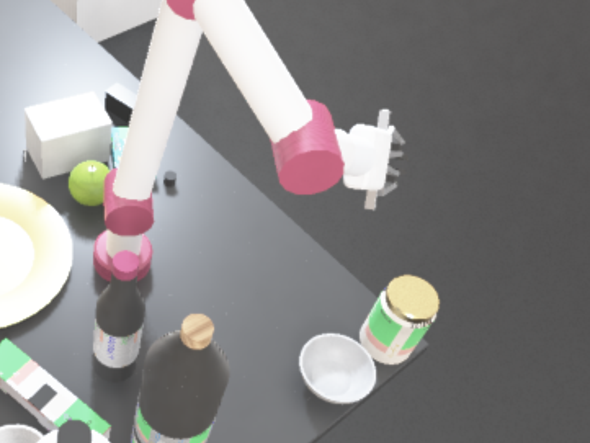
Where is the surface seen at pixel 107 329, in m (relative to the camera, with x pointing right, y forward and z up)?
(-0.225, 0.918, -0.129)

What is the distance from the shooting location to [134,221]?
1015 millimetres

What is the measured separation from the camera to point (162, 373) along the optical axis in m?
0.760

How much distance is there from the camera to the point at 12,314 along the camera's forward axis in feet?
3.356

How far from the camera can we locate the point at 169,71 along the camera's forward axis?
33.29 inches

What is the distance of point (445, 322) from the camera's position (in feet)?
6.721

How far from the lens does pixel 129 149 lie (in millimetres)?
941

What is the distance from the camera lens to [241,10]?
0.776 m

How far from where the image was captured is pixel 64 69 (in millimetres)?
1375

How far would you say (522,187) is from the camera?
2.437m
